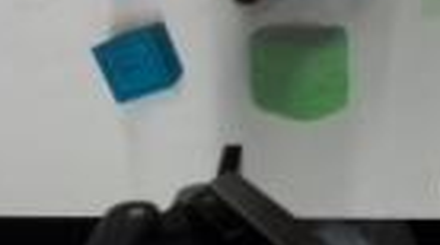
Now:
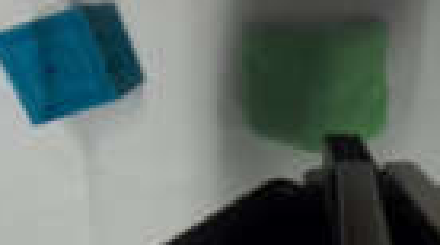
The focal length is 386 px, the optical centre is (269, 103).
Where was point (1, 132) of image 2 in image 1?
[85, 106]
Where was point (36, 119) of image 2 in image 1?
[119, 100]
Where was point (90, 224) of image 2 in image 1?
[145, 170]
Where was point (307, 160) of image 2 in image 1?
[294, 126]
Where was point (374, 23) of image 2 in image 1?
[338, 35]
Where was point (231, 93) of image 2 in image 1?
[242, 81]
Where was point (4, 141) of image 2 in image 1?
[87, 113]
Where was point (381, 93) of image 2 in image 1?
[343, 82]
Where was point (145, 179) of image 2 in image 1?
[182, 139]
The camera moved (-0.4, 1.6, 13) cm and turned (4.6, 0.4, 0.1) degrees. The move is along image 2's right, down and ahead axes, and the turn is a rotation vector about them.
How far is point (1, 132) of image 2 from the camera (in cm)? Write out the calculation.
Match in image 1: (85, 106)
Lens distortion: small
Corrected for the turn = (85, 106) rotated by (-4.6, -0.4, -0.1) degrees = (81, 137)
Parallax in x = 81 − 1 = 80 px
Pixels from centre = 81 − 269 = -188 px
Depth = (focal length × move right − pixels from centre × move ahead) ÷ parallax = (386 × (-0.4) − (-188) × 13) ÷ 80 = (-154.4 − (-2444)) ÷ 80 = 2289.6 ÷ 80 = 28.6 cm
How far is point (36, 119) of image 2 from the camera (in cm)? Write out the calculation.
Match in image 1: (119, 100)
Lens distortion: small
Corrected for the turn = (119, 100) rotated by (-4.6, -0.4, -0.1) degrees = (116, 131)
Parallax in x = 116 − 36 = 80 px
Pixels from centre = 116 − 269 = -153 px
Depth = (focal length × move right − pixels from centre × move ahead) ÷ parallax = (386 × (-0.4) − (-153) × 13) ÷ 80 = (-154.4 − (-1989)) ÷ 80 = 1834.6 ÷ 80 = 22.9 cm
